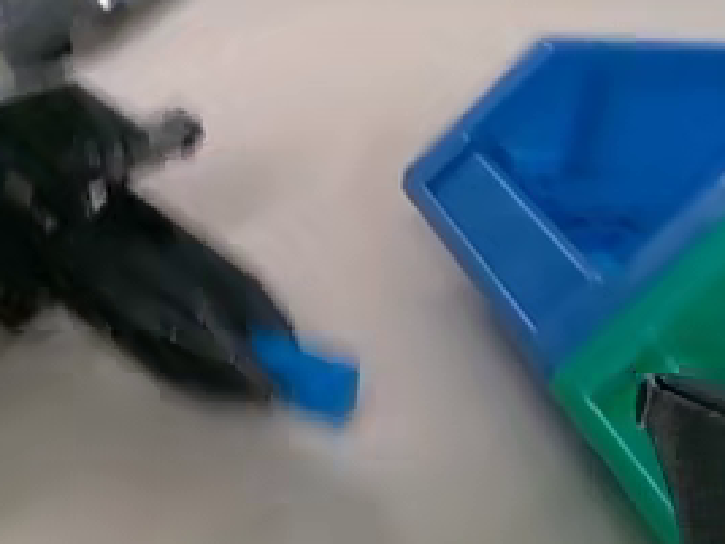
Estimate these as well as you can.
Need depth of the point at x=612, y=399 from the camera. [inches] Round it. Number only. 10
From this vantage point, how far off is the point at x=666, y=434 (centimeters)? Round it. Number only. 10
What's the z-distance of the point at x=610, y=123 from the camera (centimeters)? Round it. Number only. 37
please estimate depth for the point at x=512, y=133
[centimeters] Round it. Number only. 36
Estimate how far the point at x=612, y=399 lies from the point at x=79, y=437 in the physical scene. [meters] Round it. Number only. 0.13
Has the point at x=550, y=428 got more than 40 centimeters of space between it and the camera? no
